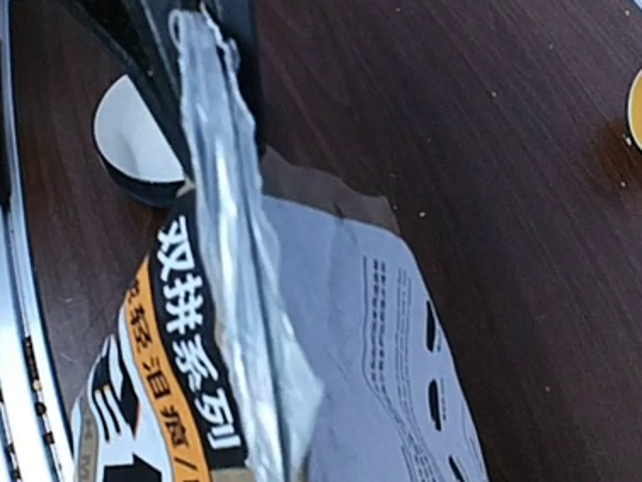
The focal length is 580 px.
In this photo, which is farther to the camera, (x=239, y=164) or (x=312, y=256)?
(x=312, y=256)

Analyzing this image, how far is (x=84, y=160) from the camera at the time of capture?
0.43 metres

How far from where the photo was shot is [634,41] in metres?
0.57

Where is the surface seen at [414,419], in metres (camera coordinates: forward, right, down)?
(0.161, 0.027, 0.052)

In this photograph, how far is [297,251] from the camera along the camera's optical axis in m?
0.14

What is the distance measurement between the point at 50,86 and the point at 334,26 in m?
0.27

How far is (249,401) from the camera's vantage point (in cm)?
8.0

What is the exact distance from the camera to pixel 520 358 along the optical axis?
392 mm

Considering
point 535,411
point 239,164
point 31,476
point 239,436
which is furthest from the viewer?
point 535,411

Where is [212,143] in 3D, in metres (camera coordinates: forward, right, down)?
(0.083, -0.016, -0.014)

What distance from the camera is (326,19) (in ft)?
1.71

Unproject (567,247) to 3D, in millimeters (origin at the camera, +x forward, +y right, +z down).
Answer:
(436, 198, 6)

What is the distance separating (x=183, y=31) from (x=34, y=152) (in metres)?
0.40

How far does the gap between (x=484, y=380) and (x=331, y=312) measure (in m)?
0.28

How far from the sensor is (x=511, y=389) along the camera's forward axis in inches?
15.00

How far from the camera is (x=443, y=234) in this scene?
0.43 m

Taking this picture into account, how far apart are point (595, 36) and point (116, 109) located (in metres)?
0.50

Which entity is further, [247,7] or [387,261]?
[387,261]

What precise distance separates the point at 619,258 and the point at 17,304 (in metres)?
0.47

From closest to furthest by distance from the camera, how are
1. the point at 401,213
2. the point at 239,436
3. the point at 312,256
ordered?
1. the point at 239,436
2. the point at 312,256
3. the point at 401,213

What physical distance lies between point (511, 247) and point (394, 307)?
0.29 m

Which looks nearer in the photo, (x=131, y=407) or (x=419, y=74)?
(x=131, y=407)

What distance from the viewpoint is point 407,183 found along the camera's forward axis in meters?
0.45
